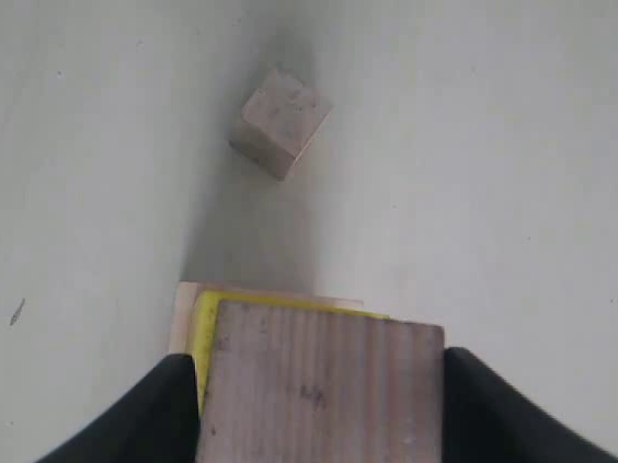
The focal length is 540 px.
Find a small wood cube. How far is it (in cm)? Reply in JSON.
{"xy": [275, 126], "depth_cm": 29.0}
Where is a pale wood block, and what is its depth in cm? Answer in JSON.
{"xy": [322, 421], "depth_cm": 10.3}
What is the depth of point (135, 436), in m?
0.084
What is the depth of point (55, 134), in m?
0.302
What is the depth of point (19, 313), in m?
0.278
